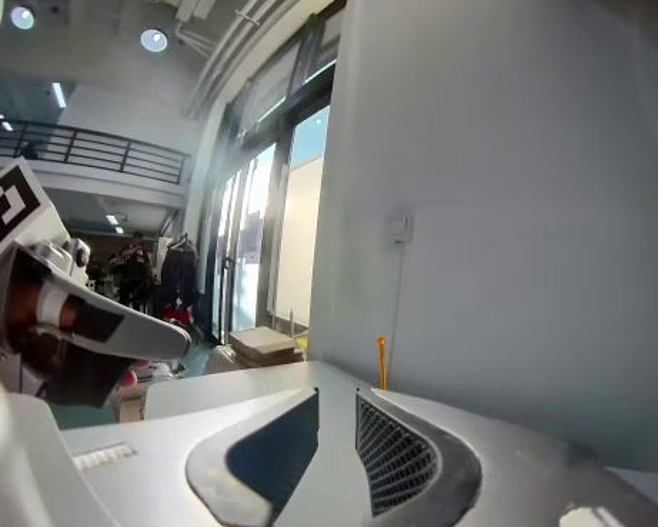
How far is pixel column 234, row 252 from where the picture was taken in centimetres?
=> The depth of pixel column 234, row 252 is 229.5 cm.
Tell me: pixel column 356, row 194 or pixel column 495, row 263, which is nearer the camera?
=> Between pixel column 356, row 194 and pixel column 495, row 263, the one that comes first in depth is pixel column 495, row 263.
When you look at this photo, can you tell me which of the two, pixel column 481, row 367 or pixel column 451, row 250, is positioned farther away from the camera that took it?
=> Comparing how far pixel column 481, row 367 and pixel column 451, row 250 are from the camera, the farther is pixel column 451, row 250.
More than 18 cm between the camera and pixel column 531, row 176?
=> Yes
